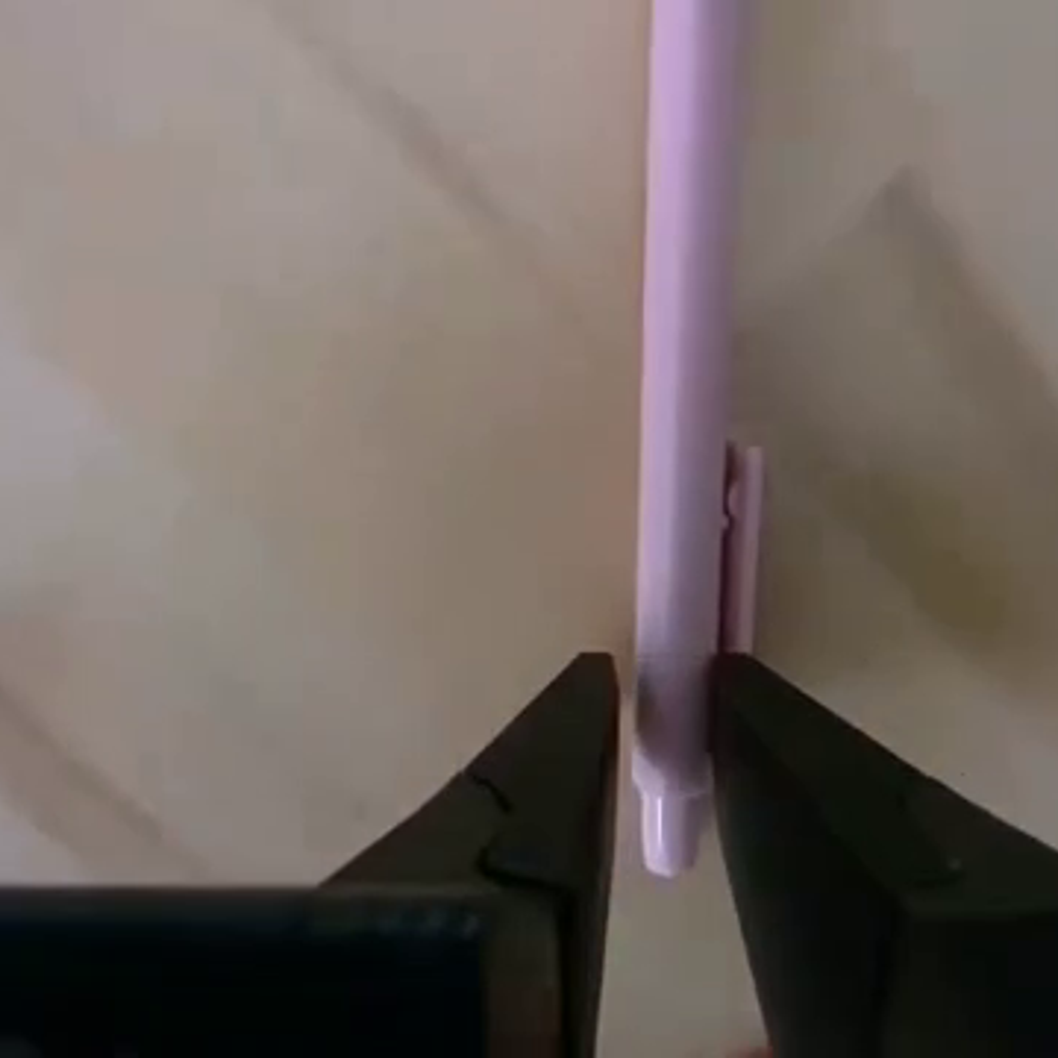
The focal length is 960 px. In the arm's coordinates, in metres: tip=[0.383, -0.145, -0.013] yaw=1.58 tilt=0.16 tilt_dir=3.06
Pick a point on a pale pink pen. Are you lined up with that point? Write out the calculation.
Pale pink pen: pixel (697, 480)
Going straight down, the gripper lands at: (679, 703)
Gap right in the picture: about 0.001 m
Gap up in the picture: about 0.027 m
Picture right, in the arm's axes = (cos(yaw), sin(yaw)) = (cos(1.58), sin(1.58)) = (-0.009, 1.000)
Picture up, in the arm's axes = (-sin(yaw), cos(yaw)) = (-1.000, -0.009)
Move = gap right * picture right + gap up * picture up = 0.001 * (-0.009, 1.000) + 0.027 * (-1.000, -0.009) = (-0.027, 0.001) m
New position = tip + move = (0.383, -0.145) + (-0.027, 0.001) = (0.356, -0.144) m
Distance to move = sqrt((-0.027)^2 + 0.001^2) = 0.027 m
Lined up (within 0.02 m)? 0.027 >= 0.02, so no
